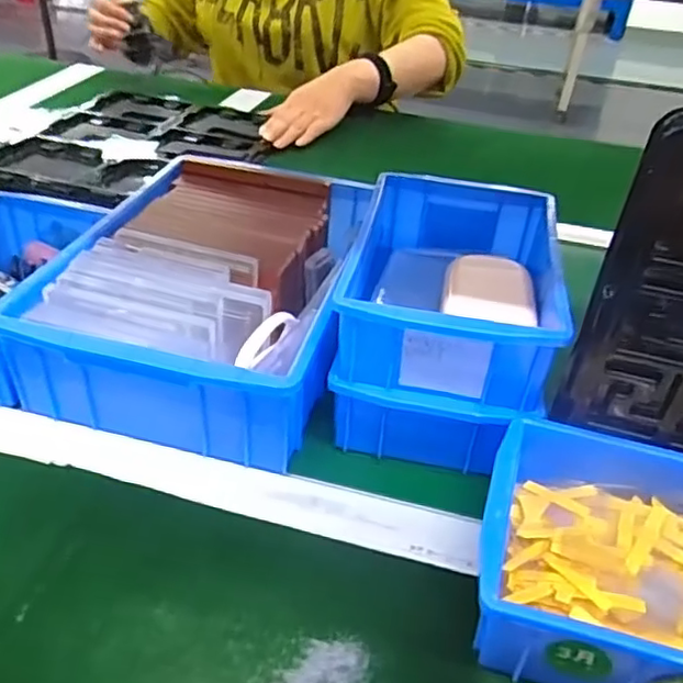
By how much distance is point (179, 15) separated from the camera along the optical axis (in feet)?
4.075

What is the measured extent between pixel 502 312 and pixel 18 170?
1.973 feet

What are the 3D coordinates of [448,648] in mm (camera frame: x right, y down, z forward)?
(55, 157, 342)

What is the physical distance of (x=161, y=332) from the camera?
435mm

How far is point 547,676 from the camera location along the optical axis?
320 mm

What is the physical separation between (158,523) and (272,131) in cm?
59.0

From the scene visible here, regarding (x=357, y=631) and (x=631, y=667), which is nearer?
(x=631, y=667)

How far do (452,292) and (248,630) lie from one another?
0.242m

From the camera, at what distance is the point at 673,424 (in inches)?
14.65

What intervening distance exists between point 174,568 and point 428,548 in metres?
0.144

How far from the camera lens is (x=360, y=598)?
362 mm

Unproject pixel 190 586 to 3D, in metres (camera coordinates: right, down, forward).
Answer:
(-0.081, 0.132, 0.359)

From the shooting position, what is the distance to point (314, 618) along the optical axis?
1.153 ft

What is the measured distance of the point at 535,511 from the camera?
0.385 meters

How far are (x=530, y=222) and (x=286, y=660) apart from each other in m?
0.358

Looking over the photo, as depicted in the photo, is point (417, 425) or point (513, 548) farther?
point (417, 425)

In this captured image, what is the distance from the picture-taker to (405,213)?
53.7cm

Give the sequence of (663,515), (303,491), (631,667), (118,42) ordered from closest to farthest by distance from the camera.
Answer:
(631,667)
(663,515)
(303,491)
(118,42)

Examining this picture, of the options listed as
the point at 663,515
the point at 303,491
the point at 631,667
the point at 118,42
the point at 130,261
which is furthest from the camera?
the point at 118,42

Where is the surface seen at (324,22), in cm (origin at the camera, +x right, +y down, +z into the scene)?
(-2.7, -48.4, 106.5)

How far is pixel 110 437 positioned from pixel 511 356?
261 millimetres

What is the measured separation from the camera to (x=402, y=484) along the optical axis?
46.2 centimetres
